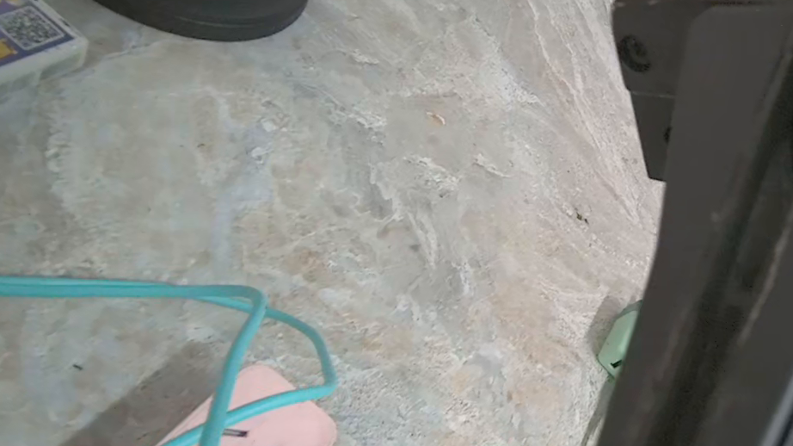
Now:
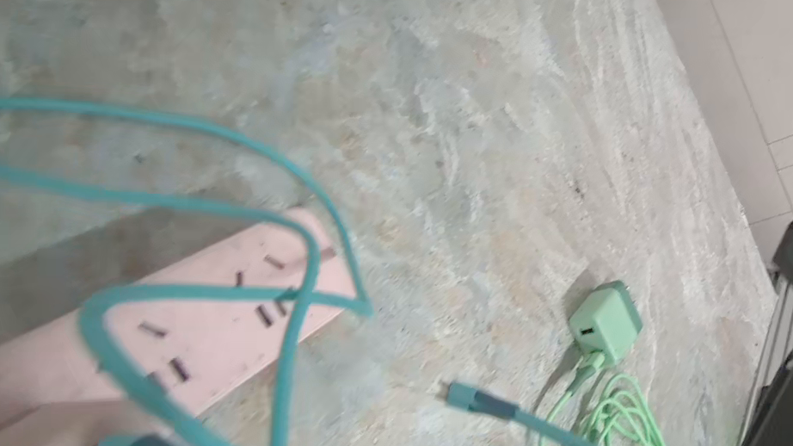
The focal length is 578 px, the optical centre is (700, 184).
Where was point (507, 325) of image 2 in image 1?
[529, 387]
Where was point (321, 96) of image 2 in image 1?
[265, 227]
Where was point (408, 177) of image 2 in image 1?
[383, 275]
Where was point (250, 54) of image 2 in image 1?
[175, 213]
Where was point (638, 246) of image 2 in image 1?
hidden
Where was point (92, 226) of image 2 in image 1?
out of view
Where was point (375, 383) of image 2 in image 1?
out of view
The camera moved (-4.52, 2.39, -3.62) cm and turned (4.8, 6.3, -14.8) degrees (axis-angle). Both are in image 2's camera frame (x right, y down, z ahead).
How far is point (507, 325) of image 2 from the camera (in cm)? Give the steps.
Same point in image 1: (529, 387)
Lens distortion: small, but non-square pixels can throw off triangulation
Depth by eye ≈ 34.3 cm
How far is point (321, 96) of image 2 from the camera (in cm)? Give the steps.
Same point in image 1: (265, 227)
Lens distortion: small
With the camera's turn undone = (265, 227) rotated by (-4.8, -6.3, 14.8) degrees = (153, 149)
Disparity in x = 153 − 321 = -168 px
Pixels from centre = 153 − 700 = -547 px
Depth = (focal length × move right − pixels from centre × move ahead) ÷ disparity = (578 × (-4.52) − (-547) × (-3.62)) ÷ (-168) = (-2612.56 − 1980.14) ÷ (-168) = -4592.7 ÷ (-168) = 27.3 cm
